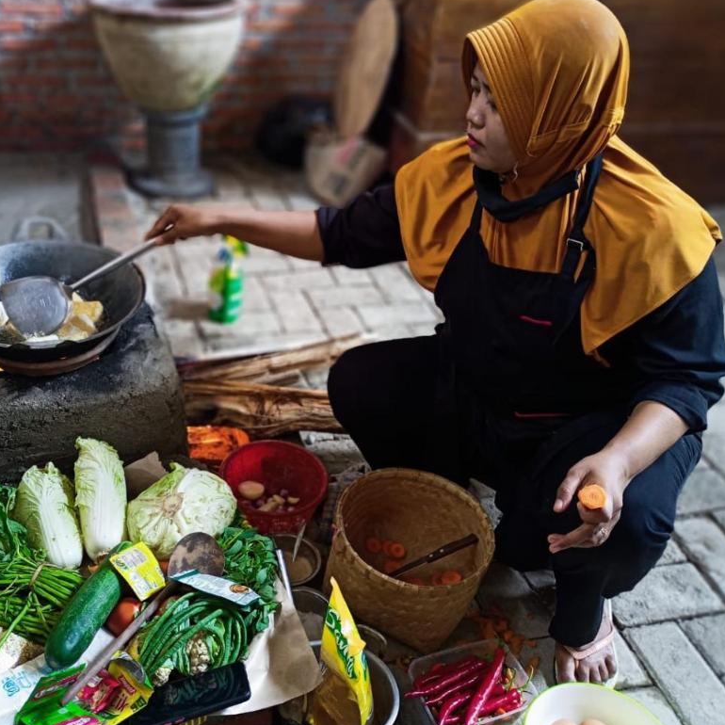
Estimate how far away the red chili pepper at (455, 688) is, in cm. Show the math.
Endpoints: (424, 699), (478, 684)
True size ≈ 15.5 cm
Size in pixels = √((478 − 424)² + (699 − 684)²) = 56 px
Focal length ≈ 830 px
Depth = focal length × true size / size in pixels = 830 × 15.5 / 56 = 229.7 cm
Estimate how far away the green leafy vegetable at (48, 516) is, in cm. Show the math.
Endpoints: (47, 463), (68, 569)
True size ≈ 31.8 cm
Size in pixels = √((68 − 47)² + (569 − 463)²) = 108 px
Depth = focal length × true size / size in pixels = 830 × 31.8 / 108 = 244.4 cm
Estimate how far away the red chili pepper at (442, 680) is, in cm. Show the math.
Endpoints: (415, 685), (486, 666)
True size ≈ 20.4 cm
Size in pixels = √((486 − 415)² + (685 − 666)²) = 73 px
Depth = focal length × true size / size in pixels = 830 × 20.4 / 73 = 231.9 cm
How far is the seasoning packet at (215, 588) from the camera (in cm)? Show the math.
Endpoints: (178, 574), (258, 601)
True size ≈ 22.0 cm
Size in pixels = √((258 − 178)² + (601 − 574)²) = 84 px
Depth = focal length × true size / size in pixels = 830 × 22.0 / 84 = 217.4 cm
